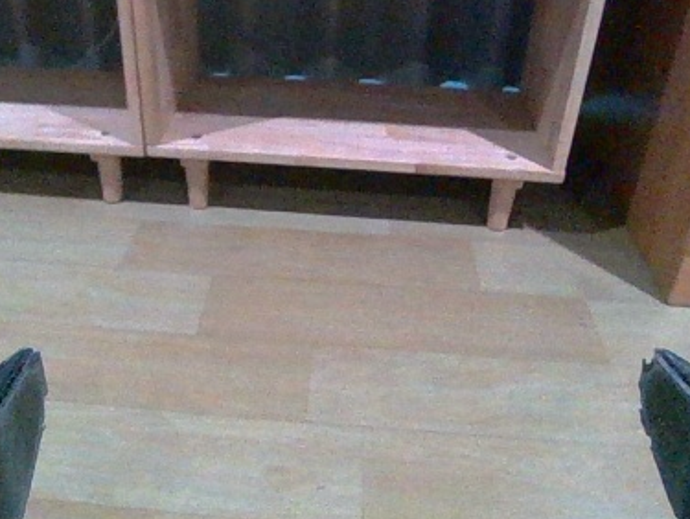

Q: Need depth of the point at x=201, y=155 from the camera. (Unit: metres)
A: 1.09
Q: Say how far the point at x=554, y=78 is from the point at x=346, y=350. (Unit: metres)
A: 0.51
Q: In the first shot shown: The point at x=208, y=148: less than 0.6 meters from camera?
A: Nope
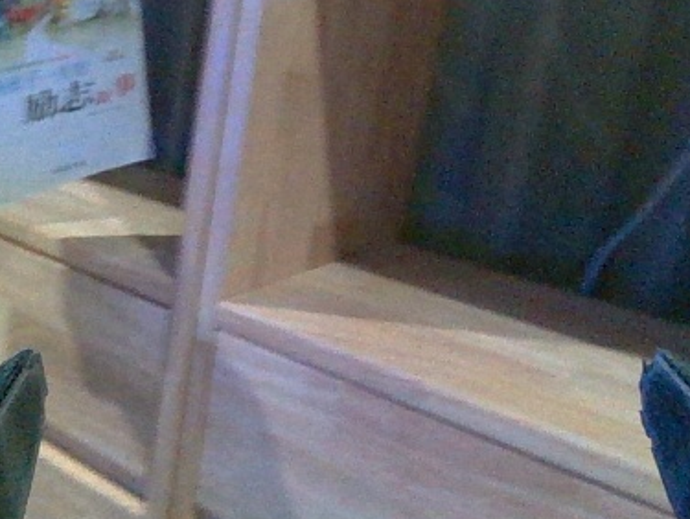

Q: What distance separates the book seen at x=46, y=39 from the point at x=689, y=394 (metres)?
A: 0.47
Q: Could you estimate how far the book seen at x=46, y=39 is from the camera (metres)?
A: 0.47
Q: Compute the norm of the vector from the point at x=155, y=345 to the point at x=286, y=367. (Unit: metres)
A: 0.11
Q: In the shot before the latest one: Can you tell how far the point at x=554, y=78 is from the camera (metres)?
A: 1.07
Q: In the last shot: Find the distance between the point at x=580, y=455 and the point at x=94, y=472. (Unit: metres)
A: 0.38
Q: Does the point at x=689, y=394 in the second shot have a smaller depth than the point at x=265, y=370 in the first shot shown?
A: Yep
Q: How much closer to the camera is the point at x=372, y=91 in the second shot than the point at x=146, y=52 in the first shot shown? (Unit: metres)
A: 0.38
